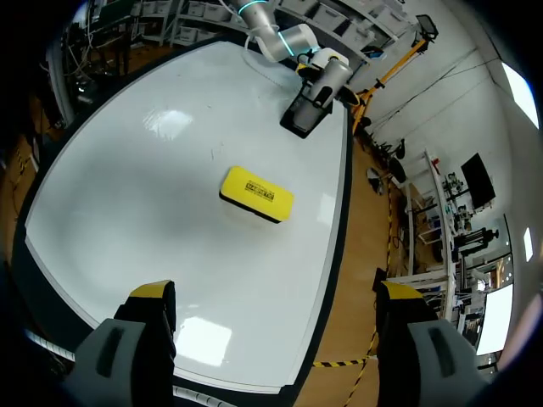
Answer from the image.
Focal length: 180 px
Q1. Work out how long the yellow eraser at <243, 190> is. [mm]
A1. I'd say 108 mm.

Q2. What's the z-distance of the yellow eraser at <243, 190> from the camera, in mm?
A2. The depth is 254 mm.

